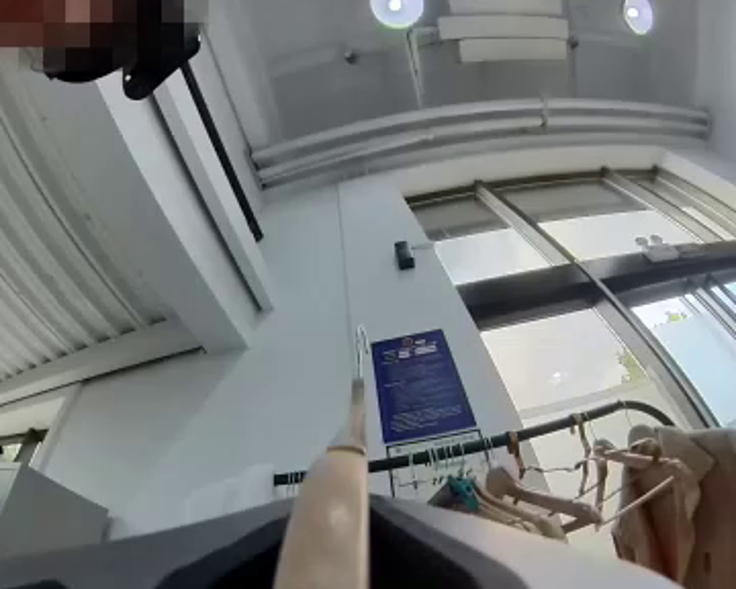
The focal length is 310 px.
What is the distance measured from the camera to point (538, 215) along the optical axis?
3058 millimetres

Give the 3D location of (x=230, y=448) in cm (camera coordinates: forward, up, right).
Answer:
(98.4, -56.3, -51.3)

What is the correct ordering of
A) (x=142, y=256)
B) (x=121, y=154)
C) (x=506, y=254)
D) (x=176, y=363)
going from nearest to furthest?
(x=121, y=154)
(x=142, y=256)
(x=176, y=363)
(x=506, y=254)

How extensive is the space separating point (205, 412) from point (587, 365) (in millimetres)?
1891

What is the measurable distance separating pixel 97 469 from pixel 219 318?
3.110 feet

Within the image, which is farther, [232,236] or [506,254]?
[506,254]

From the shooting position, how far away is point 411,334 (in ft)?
4.150

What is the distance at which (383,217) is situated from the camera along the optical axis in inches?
92.12

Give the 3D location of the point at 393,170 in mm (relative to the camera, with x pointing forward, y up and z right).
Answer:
(3446, 1397, 293)

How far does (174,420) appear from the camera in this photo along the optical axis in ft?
3.775

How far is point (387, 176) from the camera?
3.248 metres

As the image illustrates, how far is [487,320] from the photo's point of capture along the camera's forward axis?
1.735 m

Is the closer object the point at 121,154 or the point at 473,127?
the point at 121,154

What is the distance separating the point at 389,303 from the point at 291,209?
2.029m

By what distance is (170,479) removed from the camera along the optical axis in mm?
904

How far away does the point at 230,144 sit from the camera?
2.950 metres

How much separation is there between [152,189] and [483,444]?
127.5 cm

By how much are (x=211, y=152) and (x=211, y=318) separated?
30.98 inches

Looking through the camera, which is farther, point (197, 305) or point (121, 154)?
point (197, 305)

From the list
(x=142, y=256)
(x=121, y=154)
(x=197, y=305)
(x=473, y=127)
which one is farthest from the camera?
(x=473, y=127)

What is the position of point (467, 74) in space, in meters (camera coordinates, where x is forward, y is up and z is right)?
(3.357, 2.659, 1.195)

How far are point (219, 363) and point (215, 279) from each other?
16.88 inches

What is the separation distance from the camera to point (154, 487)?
34.69 inches
